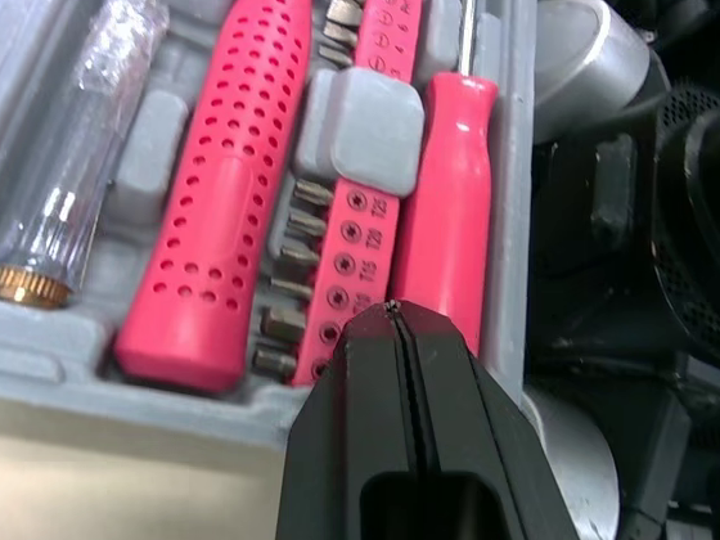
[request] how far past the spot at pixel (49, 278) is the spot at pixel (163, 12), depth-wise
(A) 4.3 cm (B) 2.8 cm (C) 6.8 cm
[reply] B
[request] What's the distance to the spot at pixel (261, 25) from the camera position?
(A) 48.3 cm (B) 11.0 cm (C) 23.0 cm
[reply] B
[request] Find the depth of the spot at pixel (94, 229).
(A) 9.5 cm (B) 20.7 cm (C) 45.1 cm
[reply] A
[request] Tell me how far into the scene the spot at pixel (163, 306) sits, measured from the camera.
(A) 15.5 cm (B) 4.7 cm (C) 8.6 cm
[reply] C
